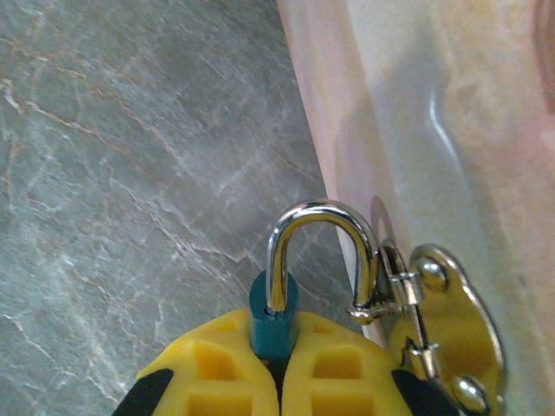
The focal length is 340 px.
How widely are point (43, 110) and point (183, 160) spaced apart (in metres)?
0.054

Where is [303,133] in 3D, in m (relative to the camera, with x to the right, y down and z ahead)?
(0.008, -0.026, 0.124)

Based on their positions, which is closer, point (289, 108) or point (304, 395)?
point (304, 395)

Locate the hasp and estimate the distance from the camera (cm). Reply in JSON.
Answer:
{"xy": [442, 321], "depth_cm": 5.6}

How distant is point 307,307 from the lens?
117mm

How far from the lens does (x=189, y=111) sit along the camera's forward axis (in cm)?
12.3

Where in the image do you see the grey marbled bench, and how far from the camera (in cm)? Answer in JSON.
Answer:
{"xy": [131, 173], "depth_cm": 11.9}

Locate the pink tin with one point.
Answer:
(451, 130)

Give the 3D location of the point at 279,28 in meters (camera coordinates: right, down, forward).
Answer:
(-0.001, -0.067, 0.128)

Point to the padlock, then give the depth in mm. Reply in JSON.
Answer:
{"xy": [270, 323], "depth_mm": 70}

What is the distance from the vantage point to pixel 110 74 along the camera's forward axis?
123 millimetres

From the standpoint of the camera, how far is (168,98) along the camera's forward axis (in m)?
0.123

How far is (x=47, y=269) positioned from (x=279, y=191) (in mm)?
84

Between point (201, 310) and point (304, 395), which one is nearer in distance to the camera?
point (304, 395)

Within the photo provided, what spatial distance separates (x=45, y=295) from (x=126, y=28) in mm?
100

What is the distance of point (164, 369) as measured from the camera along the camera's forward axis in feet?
0.208

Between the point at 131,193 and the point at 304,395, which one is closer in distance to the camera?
the point at 304,395

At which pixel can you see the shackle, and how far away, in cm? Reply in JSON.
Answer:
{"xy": [321, 212], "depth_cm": 6.6}

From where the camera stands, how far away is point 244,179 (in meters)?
0.121

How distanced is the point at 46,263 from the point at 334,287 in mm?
99

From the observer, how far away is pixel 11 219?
0.116 metres

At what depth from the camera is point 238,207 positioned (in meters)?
0.120
